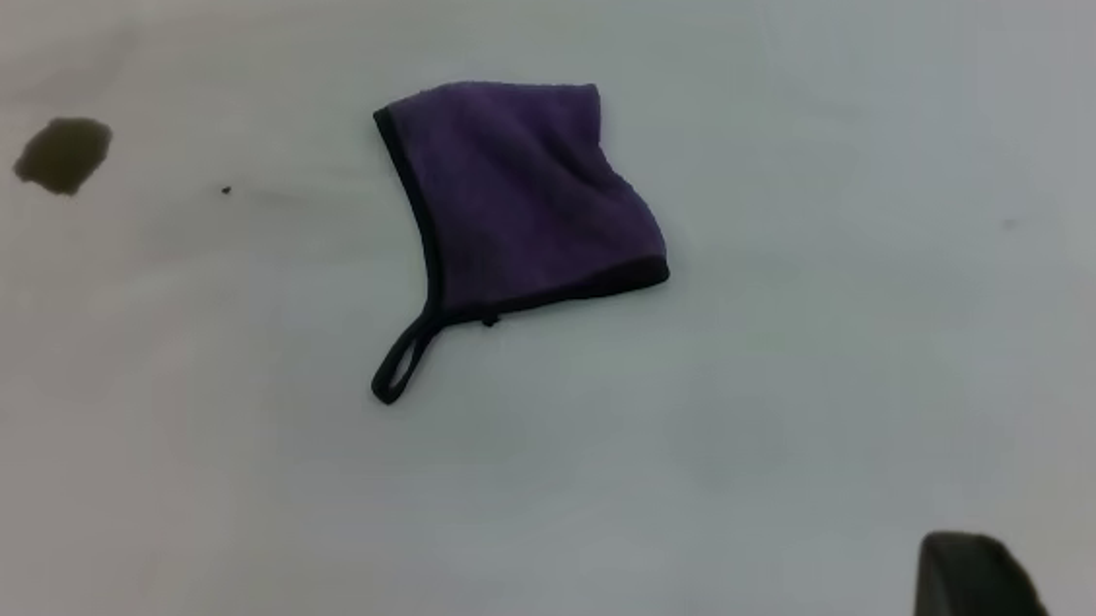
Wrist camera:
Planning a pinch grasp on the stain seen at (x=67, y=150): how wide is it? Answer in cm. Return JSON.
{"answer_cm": 4.1}
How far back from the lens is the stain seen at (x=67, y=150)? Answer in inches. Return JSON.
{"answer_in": 22.6}
